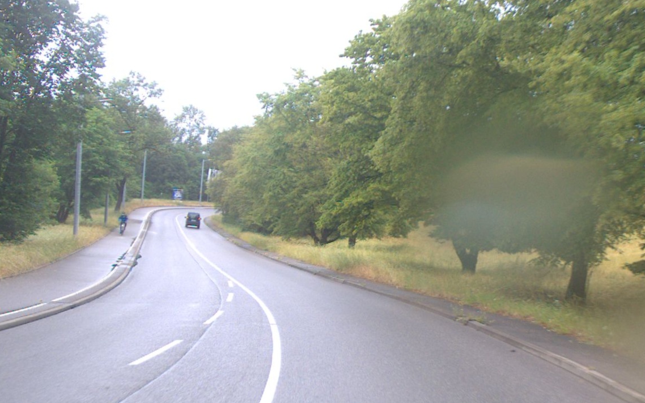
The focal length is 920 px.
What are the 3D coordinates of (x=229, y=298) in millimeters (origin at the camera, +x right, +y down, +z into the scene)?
(-2481, 2488, 24804)

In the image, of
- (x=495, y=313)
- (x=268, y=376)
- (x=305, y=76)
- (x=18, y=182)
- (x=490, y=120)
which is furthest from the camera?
(x=305, y=76)

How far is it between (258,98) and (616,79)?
5802 centimetres

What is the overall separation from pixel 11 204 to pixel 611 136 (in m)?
38.1

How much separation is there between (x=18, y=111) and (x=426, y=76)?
87.0ft

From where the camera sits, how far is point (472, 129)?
962 inches

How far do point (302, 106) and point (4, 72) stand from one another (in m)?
33.5

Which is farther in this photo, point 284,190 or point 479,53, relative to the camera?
point 284,190

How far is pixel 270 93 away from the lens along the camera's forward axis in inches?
2874

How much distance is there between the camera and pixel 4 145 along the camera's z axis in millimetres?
48097

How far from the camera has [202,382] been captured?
10592 millimetres

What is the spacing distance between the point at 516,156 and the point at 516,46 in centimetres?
257

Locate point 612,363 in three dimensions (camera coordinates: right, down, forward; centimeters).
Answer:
(387, 205, 1181)

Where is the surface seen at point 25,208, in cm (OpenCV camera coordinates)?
(-1458, 38, 4704)

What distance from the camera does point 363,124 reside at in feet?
129

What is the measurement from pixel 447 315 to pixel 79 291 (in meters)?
10.8

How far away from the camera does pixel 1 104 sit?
39812 mm

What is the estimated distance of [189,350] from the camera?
45.2ft

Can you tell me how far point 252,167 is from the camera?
6980 cm

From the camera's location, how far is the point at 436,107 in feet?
82.1

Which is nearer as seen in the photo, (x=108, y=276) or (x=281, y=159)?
(x=108, y=276)

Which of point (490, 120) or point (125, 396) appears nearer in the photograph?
point (125, 396)

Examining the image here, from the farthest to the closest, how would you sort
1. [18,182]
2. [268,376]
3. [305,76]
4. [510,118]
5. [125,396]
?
[305,76], [18,182], [510,118], [268,376], [125,396]
